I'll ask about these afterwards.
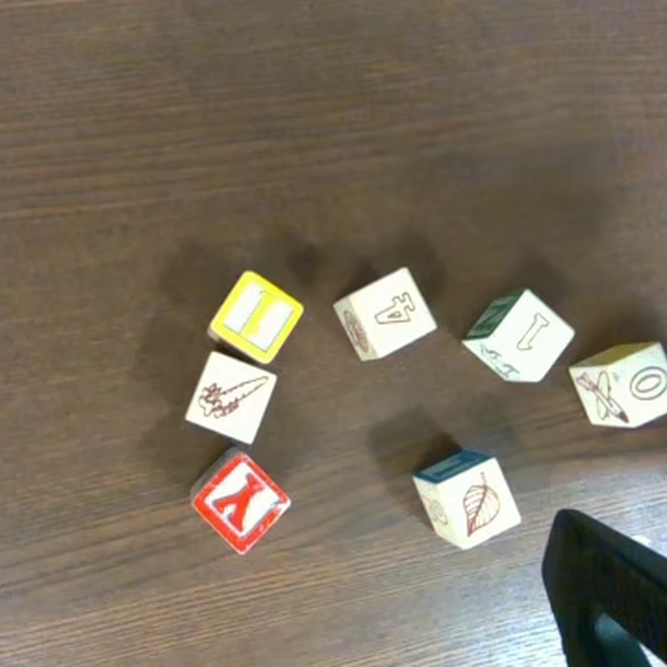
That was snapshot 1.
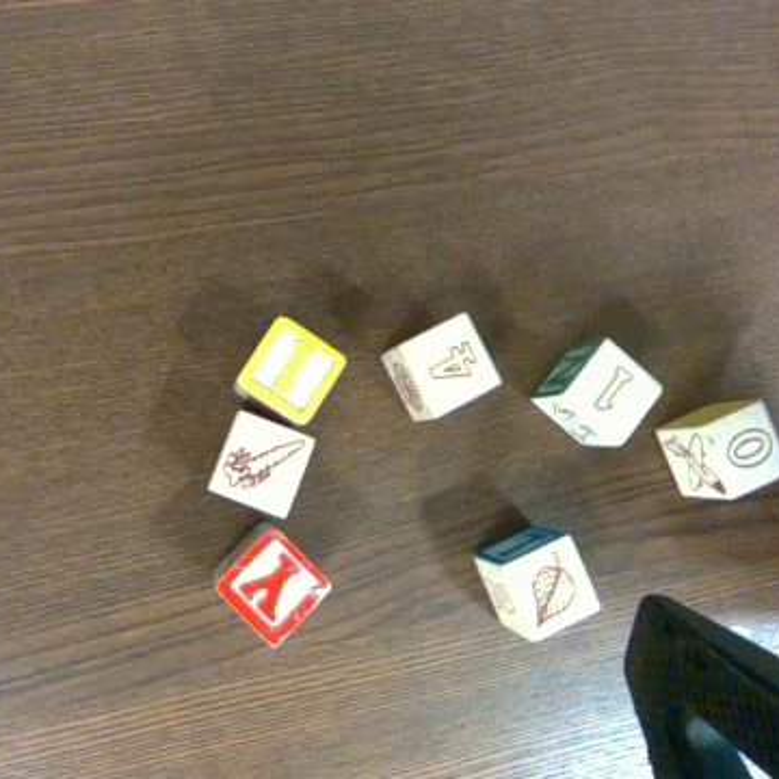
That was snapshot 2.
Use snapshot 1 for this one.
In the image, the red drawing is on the left.
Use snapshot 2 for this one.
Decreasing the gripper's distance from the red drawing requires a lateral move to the left.
